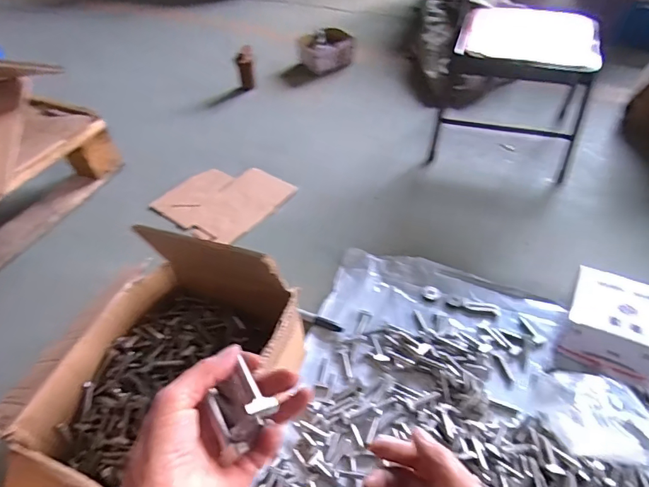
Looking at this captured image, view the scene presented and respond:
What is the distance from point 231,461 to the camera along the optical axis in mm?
300

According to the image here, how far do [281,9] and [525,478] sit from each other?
235.3 cm

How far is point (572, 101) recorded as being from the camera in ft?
3.996

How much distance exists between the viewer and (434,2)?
1527 millimetres

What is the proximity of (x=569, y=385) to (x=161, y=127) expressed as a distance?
1.229 meters

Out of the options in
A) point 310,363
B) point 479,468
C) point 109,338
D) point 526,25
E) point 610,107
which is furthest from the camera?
point 610,107

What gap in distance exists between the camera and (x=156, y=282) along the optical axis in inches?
29.25

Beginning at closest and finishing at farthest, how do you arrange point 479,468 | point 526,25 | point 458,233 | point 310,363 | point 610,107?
1. point 479,468
2. point 310,363
3. point 458,233
4. point 526,25
5. point 610,107

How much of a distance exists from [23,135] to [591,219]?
1289 millimetres

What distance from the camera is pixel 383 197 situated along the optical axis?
3.562 ft

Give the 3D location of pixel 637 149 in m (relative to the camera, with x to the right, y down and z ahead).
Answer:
(0.803, -0.241, 1.192)

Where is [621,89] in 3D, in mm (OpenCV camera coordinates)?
(856, -445, 1336)

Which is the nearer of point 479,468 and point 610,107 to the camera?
point 479,468

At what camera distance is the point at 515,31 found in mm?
1107

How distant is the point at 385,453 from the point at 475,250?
69.3 centimetres

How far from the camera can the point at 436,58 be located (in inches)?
55.79

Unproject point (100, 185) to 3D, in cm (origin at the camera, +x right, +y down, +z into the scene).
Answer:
(-58.0, -15.1, 115.9)

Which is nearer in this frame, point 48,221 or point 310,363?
point 310,363

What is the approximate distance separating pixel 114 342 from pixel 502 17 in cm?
114.6

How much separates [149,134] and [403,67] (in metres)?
0.826

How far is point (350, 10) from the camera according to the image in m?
2.157

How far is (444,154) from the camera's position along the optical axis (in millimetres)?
1171
